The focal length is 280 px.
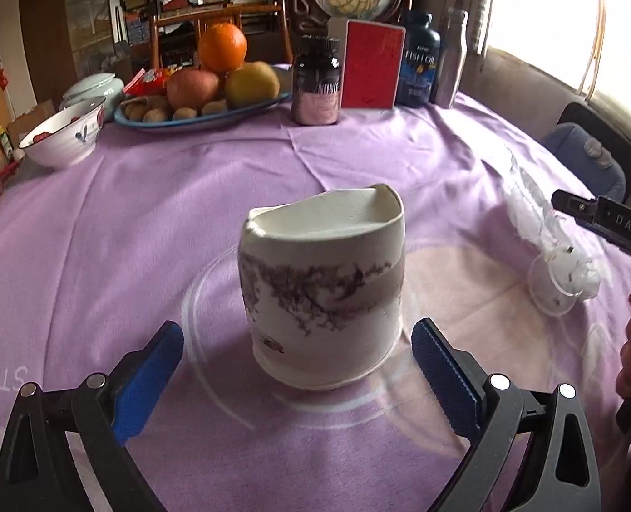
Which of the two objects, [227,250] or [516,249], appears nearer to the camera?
[227,250]

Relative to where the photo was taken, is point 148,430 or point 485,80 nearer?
point 148,430

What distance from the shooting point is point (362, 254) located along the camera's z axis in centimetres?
8.4

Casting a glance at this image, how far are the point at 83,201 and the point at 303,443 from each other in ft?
0.952

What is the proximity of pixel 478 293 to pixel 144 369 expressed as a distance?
20.1 cm

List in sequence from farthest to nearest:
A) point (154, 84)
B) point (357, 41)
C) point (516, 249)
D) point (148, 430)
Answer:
point (154, 84) → point (357, 41) → point (516, 249) → point (148, 430)

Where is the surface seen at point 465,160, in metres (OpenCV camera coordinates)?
(0.190, -0.116, 0.299)

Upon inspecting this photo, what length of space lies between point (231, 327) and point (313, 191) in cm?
13.7

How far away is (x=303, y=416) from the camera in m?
0.121

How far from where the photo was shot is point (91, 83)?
0.953 feet

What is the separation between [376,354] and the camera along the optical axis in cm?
11.6

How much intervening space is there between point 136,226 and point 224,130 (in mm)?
171

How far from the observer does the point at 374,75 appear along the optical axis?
13.63 inches

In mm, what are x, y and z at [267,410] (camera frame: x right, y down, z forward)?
(-22, 76, 120)

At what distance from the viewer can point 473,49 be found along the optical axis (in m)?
0.819

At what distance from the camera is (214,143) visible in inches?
10.65

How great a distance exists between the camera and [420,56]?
34.5cm

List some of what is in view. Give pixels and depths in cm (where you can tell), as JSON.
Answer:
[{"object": "flowered bowl", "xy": [66, 134]}, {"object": "lilac tablecloth", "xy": [188, 207], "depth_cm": 20.8}, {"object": "orange", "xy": [223, 46], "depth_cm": 27.3}, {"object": "blue fruit tray", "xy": [205, 114], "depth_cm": 30.3}]
